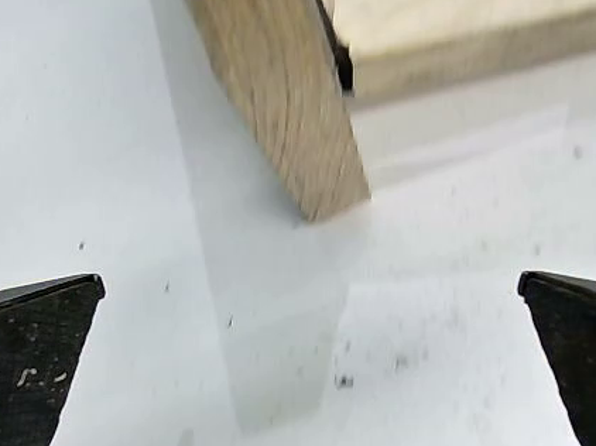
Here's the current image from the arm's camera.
Depth to the point at (260, 318), please. [cm]
15.0
What depth does the camera see the point at (541, 182) at? [cm]
15.0
Quick one: depth of the point at (557, 17)? [cm]
14.5
what is distance of the point at (314, 242) to the camera
[cm]
15.8
Distance between the point at (480, 314) and the point at (298, 376) please
[cm]
6.3
Measure the straight-line distance from the point at (480, 249) to the point at (541, 182). [cm]
3.3
How far back from the lens is the point at (480, 249)? [cm]
14.5
Based on this photo, what's the distance between the point at (557, 17) and the point at (314, 242)? [cm]
11.0
